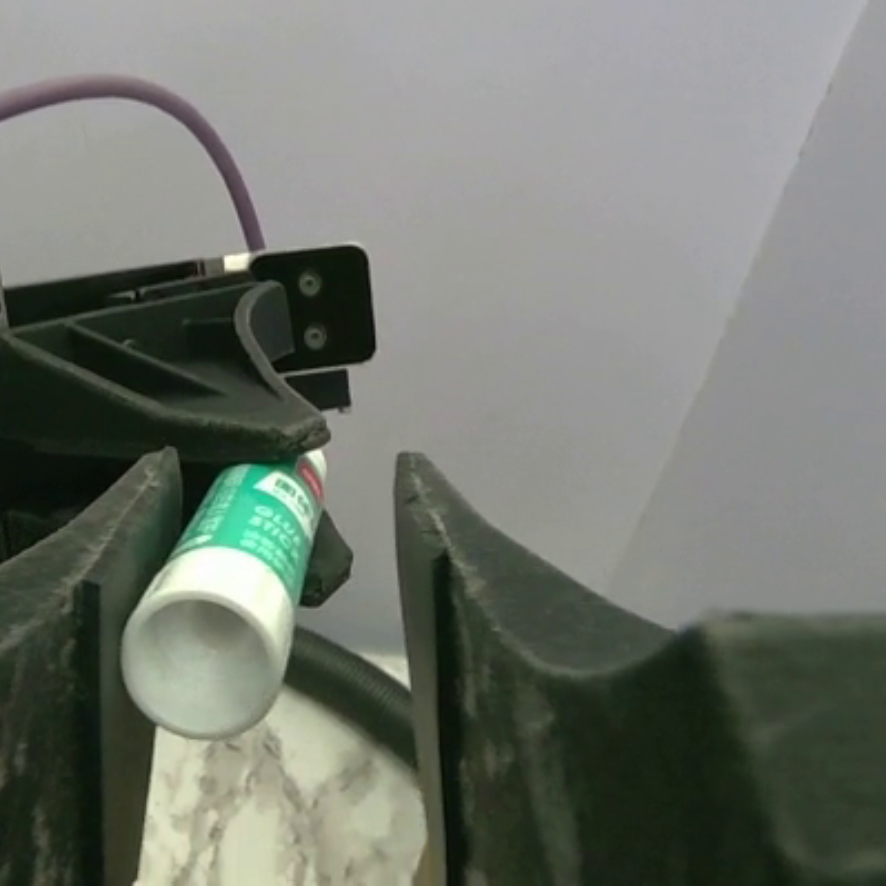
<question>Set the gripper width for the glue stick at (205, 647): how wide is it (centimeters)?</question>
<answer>Roughly 1.8 cm.</answer>
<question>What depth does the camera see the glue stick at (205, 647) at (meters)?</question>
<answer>I'd estimate 0.105 m.</answer>
